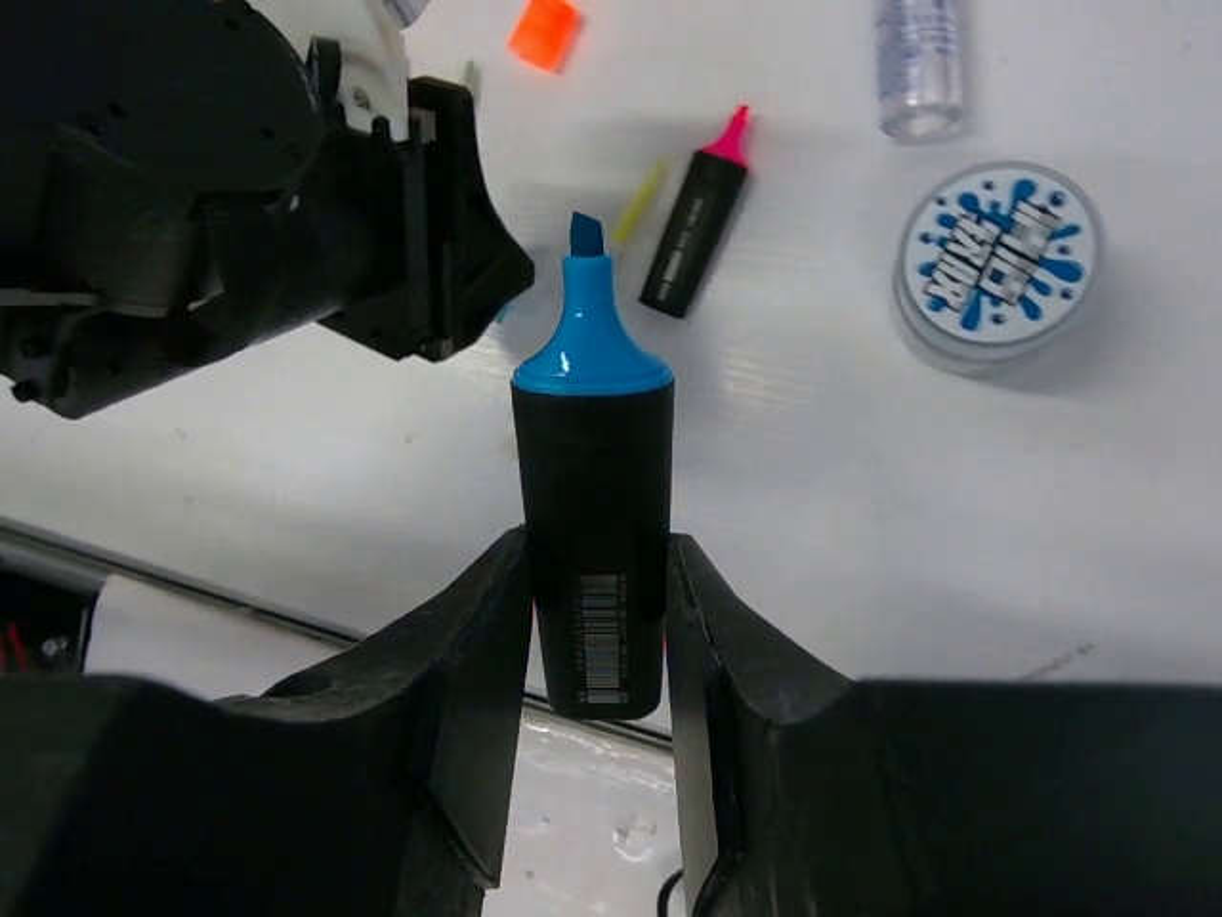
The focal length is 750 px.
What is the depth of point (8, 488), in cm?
50.4
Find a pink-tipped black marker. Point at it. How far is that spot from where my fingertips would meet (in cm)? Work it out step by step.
Where the fingertips would meet: at (597, 549), depth ≈ 14.9 cm
Pink-tipped black marker: at (715, 180), depth ≈ 33.4 cm
Forward = object depth − fingertip depth = 33.4 − 14.9 = 18.5 cm
Right of the fingertips ≈ 4.5 cm
Down from the fingertips ≈ -14.1 cm
Total distance = √(forward² + right² + down²) = √(18.5² + 4.5² + (-14.1)²) = 23.7 cm
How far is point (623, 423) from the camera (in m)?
0.122
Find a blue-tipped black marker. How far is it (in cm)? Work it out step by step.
Position in the image: (592, 396)
Edges: (520, 466), (671, 466)
Size in the image = 671 − 520 = 151 px
Actual size ≈ 2.6 cm
Depth = focal length × actual size ÷ size in the image = 750 × 2.6 ÷ 151 = 12.9 cm
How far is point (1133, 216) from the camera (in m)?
0.294
